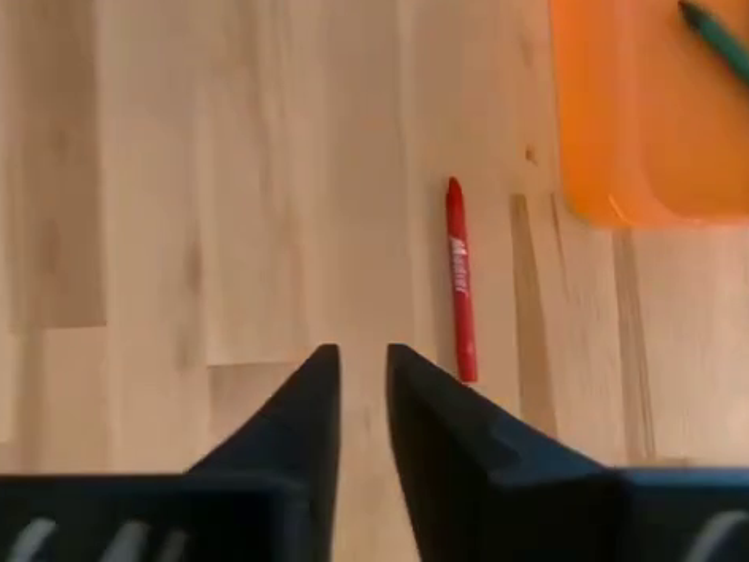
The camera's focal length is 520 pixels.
Tell me whether the red crayon at pixel (x=460, y=277) needs to go down or up in the image to reach the orange bin at pixel (x=660, y=100).
a: down
b: up
-> b
Determine whether the gripper lies to the right or left of the red crayon at pixel (x=460, y=277) in image coordinates.
a: left
b: right
-> a
If the green pen at pixel (x=738, y=62) had to go to where the orange bin at pixel (x=660, y=100) is, what would the move be in the camera's left/right, up/down and forward/back directions?
a: right: 2.8 cm, down: 1.3 cm, forward: 0.8 cm
b: left: 2.8 cm, down: 1.3 cm, forward: 0.8 cm
-> b
